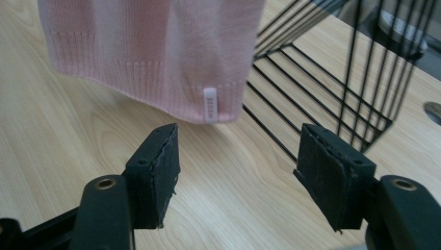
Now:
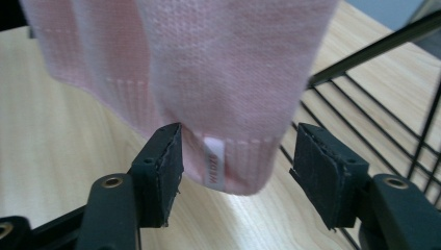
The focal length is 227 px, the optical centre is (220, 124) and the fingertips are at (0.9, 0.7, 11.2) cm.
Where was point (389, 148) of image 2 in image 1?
[332, 102]
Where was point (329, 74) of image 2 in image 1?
[277, 44]
